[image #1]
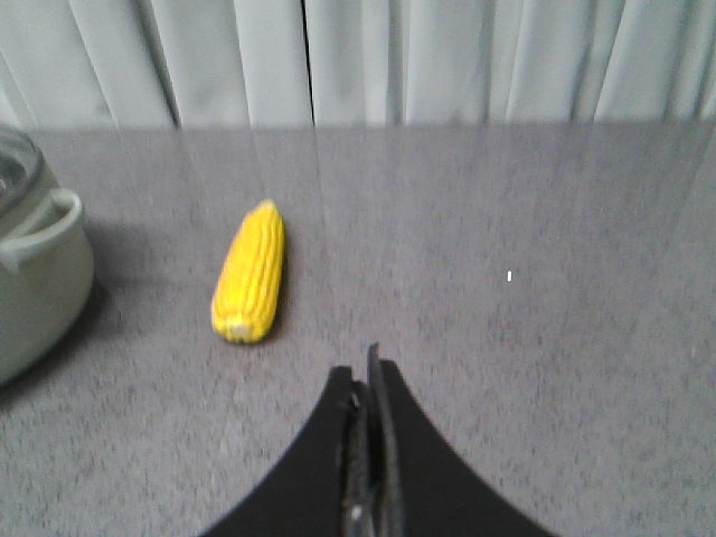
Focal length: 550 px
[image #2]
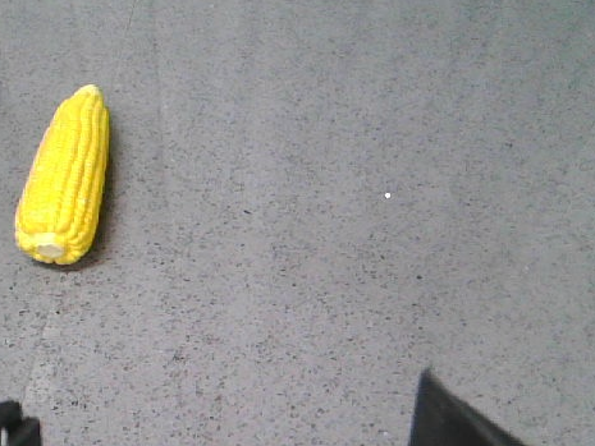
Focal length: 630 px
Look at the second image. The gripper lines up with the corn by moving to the left.
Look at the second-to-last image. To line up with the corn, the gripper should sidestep left.
